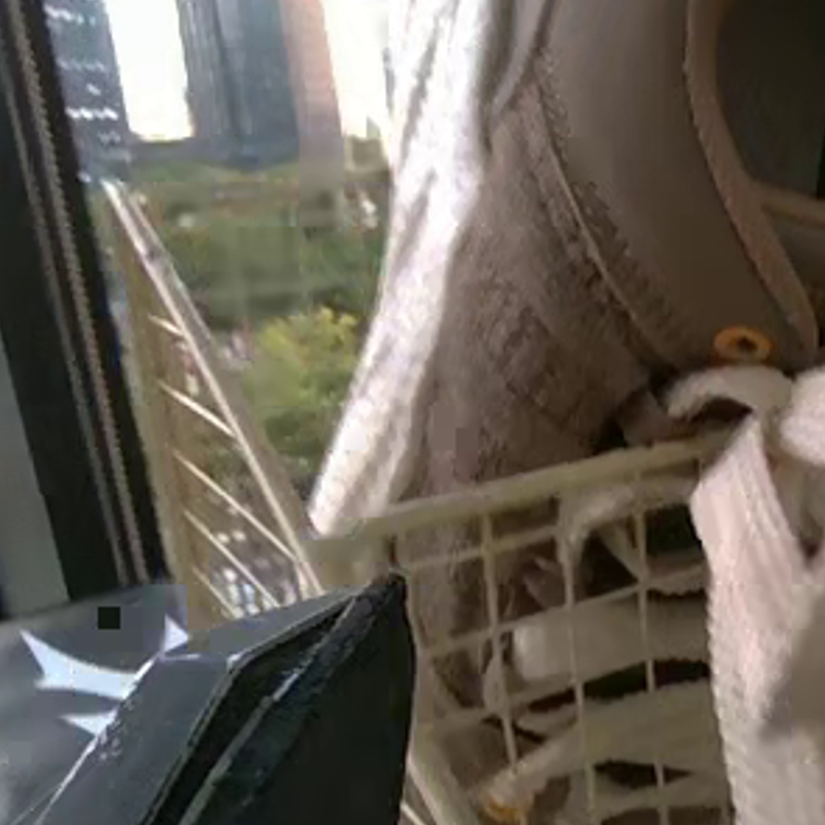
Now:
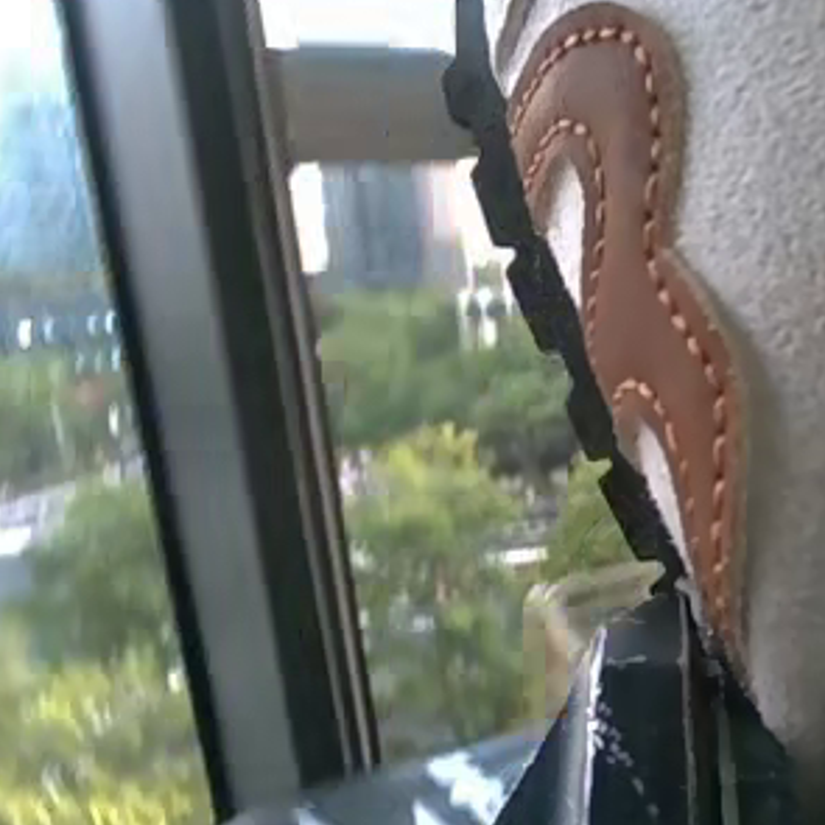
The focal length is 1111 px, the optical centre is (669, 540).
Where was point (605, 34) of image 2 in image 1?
moved
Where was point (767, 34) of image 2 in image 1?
moved
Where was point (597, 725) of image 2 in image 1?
on the gripper
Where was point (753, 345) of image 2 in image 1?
moved
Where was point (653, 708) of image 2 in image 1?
on the gripper
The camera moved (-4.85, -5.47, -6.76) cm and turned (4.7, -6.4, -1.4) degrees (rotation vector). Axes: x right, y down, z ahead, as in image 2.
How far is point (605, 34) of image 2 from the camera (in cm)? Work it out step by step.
Same point in image 1: it moved, so can't triangulate
Depth ≈ 8.3 cm
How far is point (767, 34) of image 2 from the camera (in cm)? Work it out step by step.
Same point in image 1: it moved, so can't triangulate
Depth ≈ 7.3 cm
